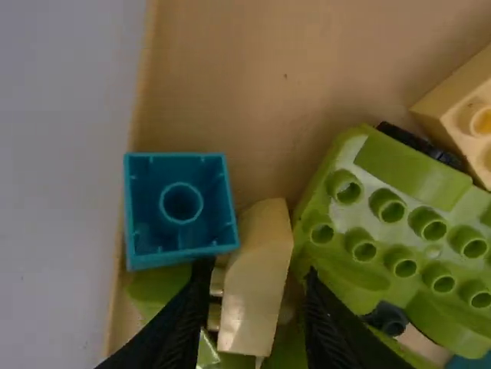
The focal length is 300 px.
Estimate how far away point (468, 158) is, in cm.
9.4
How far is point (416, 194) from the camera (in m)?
0.089
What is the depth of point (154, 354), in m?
0.056
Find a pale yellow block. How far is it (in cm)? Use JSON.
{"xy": [257, 297], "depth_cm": 9.8}
